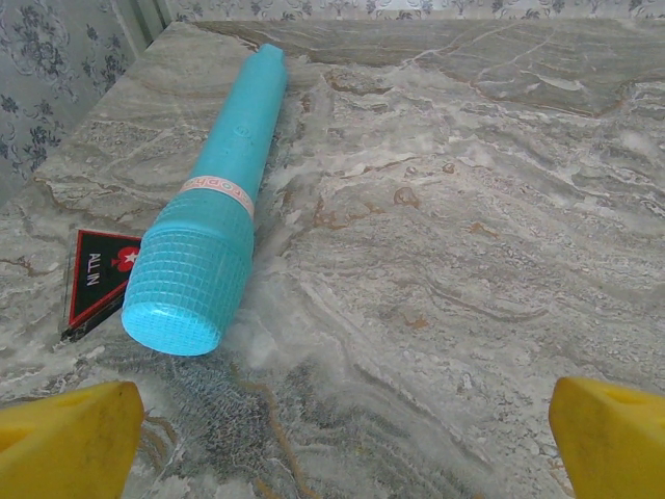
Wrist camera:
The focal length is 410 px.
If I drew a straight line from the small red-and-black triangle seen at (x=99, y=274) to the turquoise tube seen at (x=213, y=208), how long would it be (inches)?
2.8 in
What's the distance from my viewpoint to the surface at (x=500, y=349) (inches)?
6.4 in
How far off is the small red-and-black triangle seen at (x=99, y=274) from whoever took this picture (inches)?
7.5 in
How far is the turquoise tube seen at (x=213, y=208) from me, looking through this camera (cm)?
16.9 cm
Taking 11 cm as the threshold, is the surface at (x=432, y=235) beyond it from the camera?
yes
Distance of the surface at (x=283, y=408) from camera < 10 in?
yes
